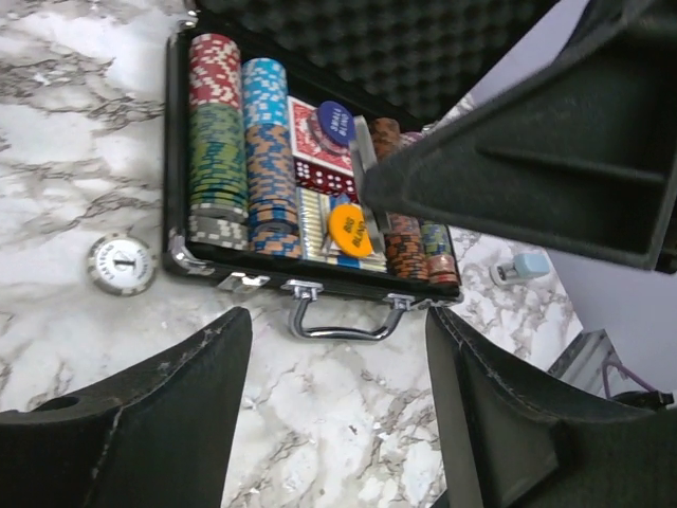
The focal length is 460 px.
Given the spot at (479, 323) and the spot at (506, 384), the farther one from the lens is the spot at (479, 323).
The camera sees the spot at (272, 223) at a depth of 13.1 in.
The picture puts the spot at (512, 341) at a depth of 22.2 in.
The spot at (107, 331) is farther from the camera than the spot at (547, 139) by 5.8 in.
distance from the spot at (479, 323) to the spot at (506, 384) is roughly 18.6 in
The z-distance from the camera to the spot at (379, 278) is 15.2 in.
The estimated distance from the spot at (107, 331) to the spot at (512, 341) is 18.2 in.
